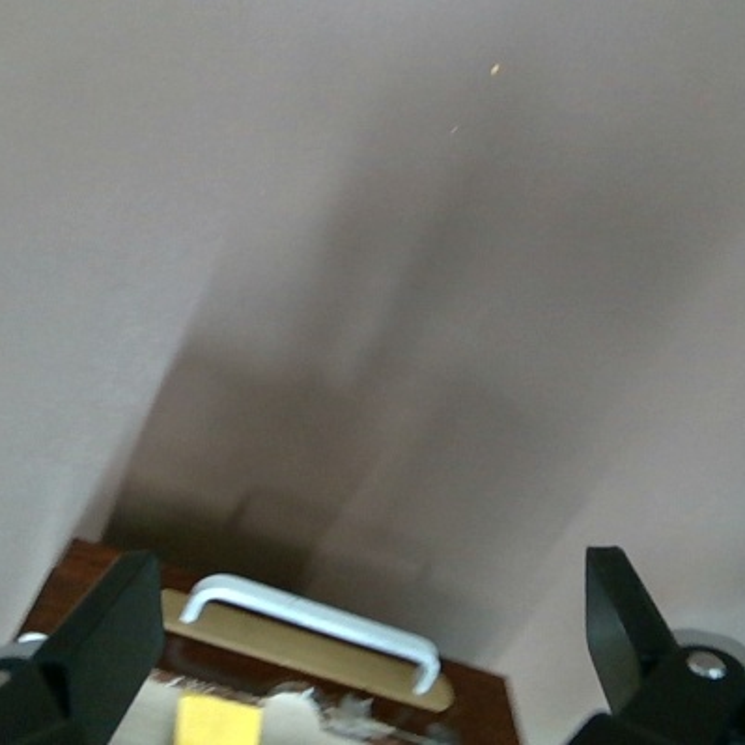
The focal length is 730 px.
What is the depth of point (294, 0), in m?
0.432
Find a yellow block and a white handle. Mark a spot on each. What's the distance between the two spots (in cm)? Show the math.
Yellow block: at (206, 717), depth ≈ 43.9 cm
White handle: at (223, 587), depth ≈ 43.1 cm
Difference in the image plane ≈ 8.5 cm
Depth difference = 43.9 - 43.1 = 0.8 cm
Distance = √(difference in the image plane² + depth difference²) = √(8.5² + 0.8²) = 8.5 cm
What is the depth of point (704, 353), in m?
0.553
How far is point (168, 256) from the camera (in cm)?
49.3
